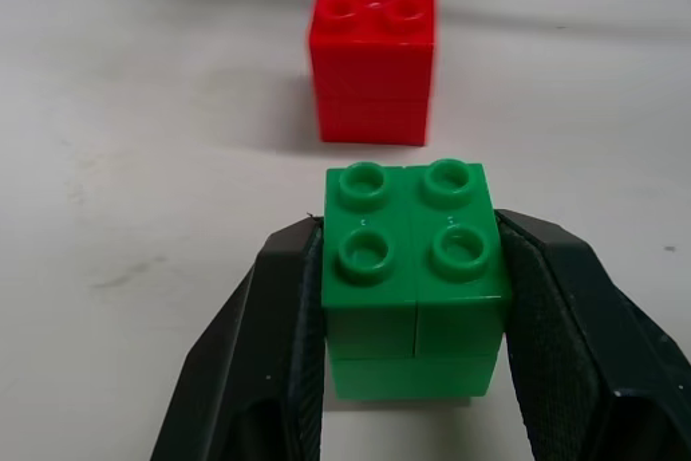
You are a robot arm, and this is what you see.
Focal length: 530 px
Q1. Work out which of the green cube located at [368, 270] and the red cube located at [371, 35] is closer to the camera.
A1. The green cube is the nearer one.

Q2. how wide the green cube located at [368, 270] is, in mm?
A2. Just about 15 mm.

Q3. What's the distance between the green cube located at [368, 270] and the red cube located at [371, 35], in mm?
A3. Estimated: 65 mm.

